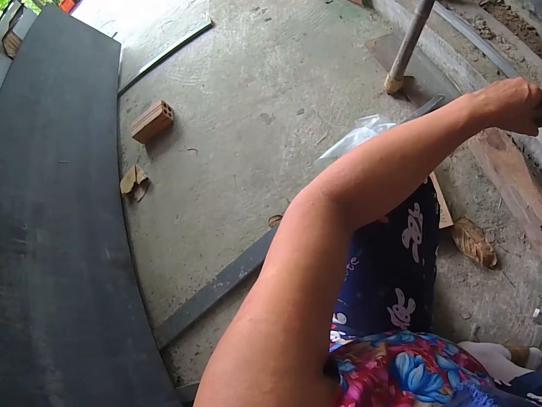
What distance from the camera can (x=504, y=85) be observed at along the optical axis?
0.922 feet

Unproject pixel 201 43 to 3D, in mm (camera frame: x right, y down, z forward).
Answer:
(-315, -616, 1119)

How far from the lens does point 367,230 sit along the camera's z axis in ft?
1.170

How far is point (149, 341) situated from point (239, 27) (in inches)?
43.24

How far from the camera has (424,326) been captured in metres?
0.389

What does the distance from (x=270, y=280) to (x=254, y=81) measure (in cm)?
83.2

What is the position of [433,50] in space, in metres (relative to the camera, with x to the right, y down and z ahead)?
(0.417, -0.425, 0.691)

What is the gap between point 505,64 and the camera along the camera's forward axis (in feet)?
1.707

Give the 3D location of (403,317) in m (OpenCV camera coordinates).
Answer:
(0.171, 0.157, 0.376)

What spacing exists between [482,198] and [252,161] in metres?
0.614

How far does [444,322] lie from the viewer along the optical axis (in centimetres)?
57.8

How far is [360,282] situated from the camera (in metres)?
0.379

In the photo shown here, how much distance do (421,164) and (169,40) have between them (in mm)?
1297

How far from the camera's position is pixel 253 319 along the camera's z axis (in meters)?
0.217

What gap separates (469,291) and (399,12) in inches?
30.83

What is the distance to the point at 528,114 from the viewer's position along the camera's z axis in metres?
0.271

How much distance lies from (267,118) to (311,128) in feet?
0.471

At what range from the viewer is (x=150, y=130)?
103.4 centimetres
